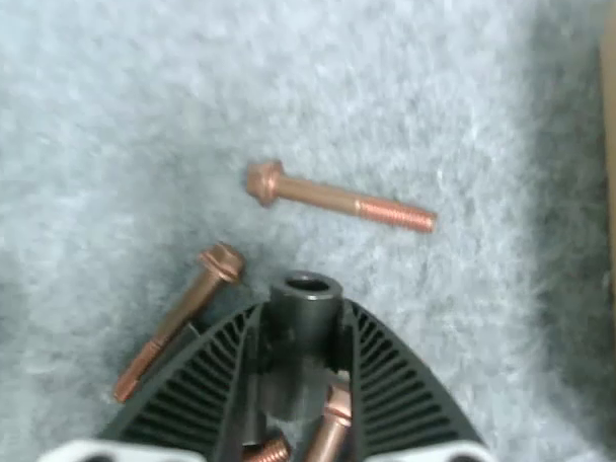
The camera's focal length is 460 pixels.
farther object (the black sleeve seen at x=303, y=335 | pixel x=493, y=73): pixel x=493, y=73
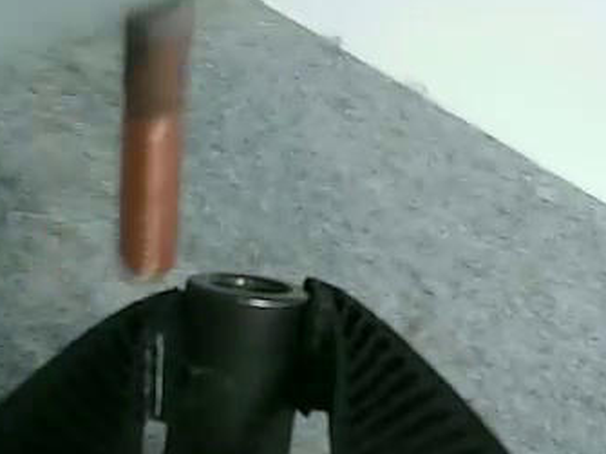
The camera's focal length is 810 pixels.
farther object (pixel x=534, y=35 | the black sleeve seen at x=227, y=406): pixel x=534, y=35
